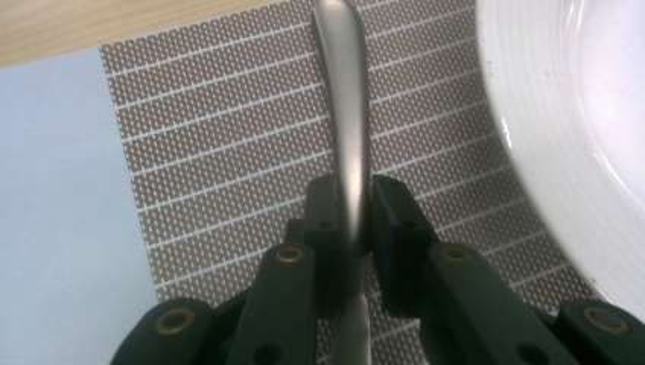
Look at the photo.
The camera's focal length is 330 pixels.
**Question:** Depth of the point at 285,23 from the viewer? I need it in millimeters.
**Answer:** Approximately 125 millimeters.

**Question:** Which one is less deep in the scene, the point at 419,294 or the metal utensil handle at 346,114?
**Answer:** The point at 419,294, I think.

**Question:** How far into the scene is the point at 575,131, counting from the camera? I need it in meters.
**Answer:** I'd estimate 0.09 meters.

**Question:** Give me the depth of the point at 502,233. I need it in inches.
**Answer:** About 4 inches.

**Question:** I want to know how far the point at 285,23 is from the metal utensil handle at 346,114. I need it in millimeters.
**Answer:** approx 50 millimeters

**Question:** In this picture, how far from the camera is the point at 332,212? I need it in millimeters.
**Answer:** About 82 millimeters.

